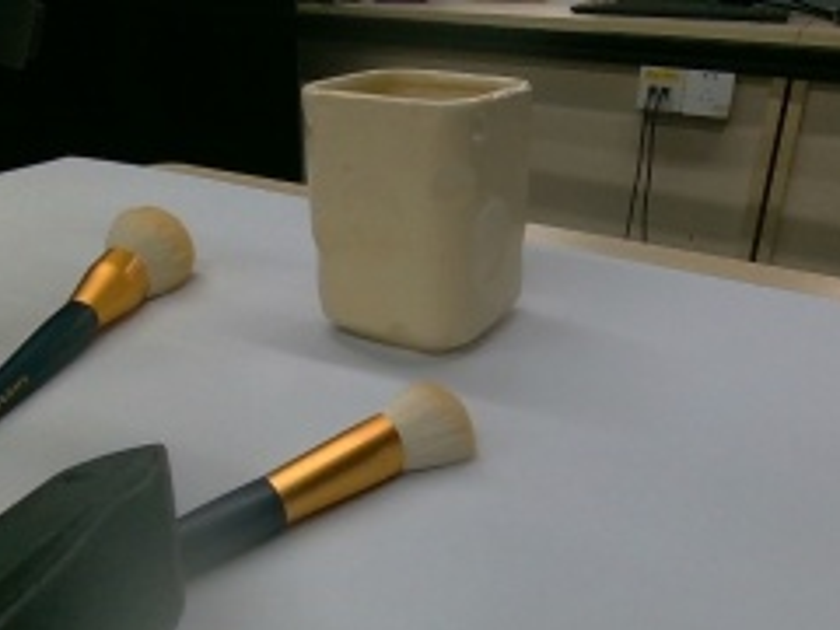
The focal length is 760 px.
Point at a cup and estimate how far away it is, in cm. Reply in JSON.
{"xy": [414, 131], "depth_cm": 29.1}
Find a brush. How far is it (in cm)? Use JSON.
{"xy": [141, 271], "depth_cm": 37.9}
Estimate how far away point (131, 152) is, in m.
1.317
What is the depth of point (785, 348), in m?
0.359
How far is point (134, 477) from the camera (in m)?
0.078
